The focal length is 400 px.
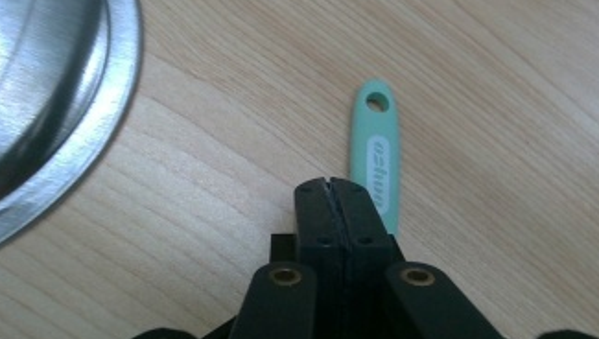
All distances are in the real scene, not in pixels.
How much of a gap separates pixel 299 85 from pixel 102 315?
0.090m

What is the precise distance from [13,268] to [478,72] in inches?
6.26

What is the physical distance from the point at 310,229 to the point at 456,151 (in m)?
0.075

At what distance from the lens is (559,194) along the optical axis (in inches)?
5.30

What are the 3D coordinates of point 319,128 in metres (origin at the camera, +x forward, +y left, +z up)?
(0.130, -0.006, 0.013)

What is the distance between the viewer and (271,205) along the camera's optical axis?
4.71 inches

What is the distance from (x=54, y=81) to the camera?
4.72 inches

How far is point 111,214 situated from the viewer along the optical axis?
0.369 ft

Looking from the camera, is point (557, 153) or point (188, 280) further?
point (557, 153)

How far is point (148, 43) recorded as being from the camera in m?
0.130

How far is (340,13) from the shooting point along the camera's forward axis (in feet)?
0.474

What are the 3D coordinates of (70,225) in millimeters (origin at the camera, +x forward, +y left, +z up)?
(110, 64, -16)

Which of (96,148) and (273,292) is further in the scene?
(96,148)

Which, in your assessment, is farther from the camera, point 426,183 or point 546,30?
point 546,30

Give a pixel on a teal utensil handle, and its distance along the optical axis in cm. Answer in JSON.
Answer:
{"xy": [373, 146], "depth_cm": 12.3}

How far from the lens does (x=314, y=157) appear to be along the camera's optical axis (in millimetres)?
126

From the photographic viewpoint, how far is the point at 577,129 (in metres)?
0.144

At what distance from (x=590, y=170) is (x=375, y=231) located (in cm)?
10.6
